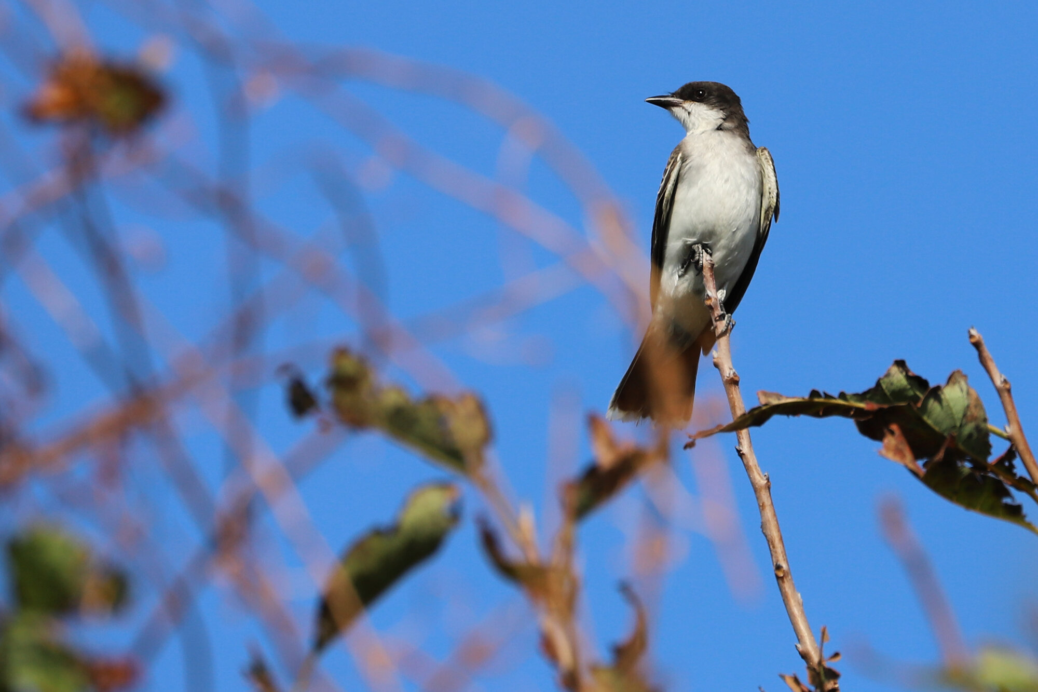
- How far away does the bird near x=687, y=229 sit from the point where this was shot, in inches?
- It's 35.1 in away.
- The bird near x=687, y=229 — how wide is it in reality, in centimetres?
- The bird near x=687, y=229: about 5.8 cm.
